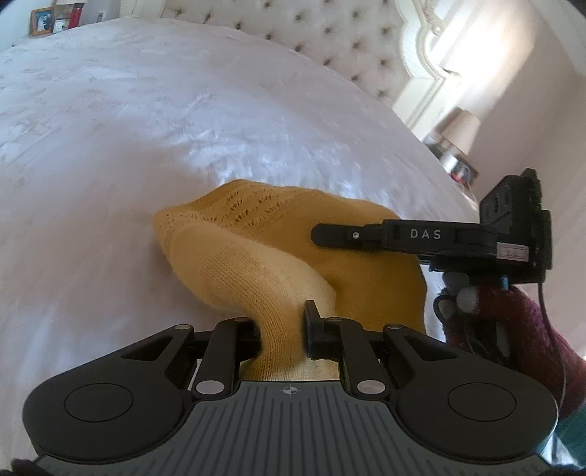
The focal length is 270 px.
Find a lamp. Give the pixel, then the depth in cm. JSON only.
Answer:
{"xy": [463, 128], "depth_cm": 119.2}

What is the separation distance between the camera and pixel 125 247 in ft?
0.690

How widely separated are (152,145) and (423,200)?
0.631 m

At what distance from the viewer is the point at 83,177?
22.7 cm

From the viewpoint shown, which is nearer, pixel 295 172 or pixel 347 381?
pixel 347 381

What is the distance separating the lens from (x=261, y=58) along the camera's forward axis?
2.693 ft

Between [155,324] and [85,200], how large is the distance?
153 mm

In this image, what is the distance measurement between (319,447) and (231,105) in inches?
24.14

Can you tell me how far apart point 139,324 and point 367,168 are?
0.581 meters

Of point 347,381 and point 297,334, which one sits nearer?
point 347,381

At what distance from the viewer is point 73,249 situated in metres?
0.179

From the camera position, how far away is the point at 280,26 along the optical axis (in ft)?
3.099

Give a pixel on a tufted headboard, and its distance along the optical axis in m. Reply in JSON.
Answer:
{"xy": [311, 33], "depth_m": 0.967}

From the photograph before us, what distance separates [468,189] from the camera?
134.1cm

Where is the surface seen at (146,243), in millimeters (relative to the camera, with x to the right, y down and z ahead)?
(-136, -2, 226)

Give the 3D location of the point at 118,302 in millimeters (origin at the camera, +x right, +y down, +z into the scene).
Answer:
(-138, 45, 178)

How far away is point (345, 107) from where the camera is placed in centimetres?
85.1

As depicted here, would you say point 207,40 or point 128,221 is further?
point 207,40

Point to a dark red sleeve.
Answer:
[530, 329]

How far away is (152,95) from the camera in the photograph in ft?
1.343

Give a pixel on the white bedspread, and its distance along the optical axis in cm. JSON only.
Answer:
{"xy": [164, 109], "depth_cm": 39.4}

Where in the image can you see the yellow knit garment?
[256,264]
